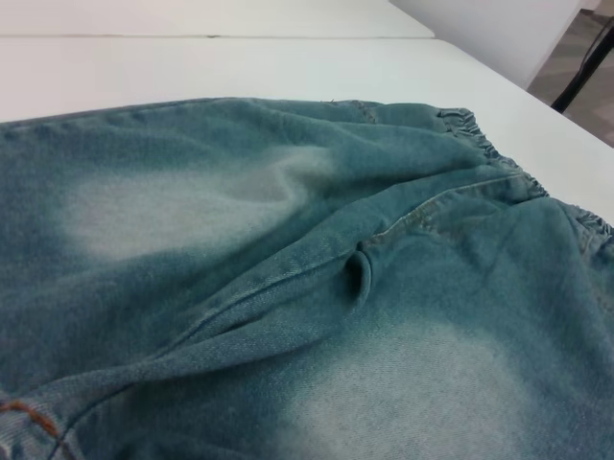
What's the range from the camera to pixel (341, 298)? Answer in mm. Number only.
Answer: 310
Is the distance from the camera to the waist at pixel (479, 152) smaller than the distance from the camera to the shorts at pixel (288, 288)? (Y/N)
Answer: N
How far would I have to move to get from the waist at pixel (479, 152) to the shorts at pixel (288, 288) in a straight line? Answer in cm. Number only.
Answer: 27.9
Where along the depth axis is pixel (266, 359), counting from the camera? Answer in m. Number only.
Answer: 0.269
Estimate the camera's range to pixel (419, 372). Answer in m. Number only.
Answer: 0.304
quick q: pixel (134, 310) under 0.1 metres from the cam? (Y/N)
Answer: N
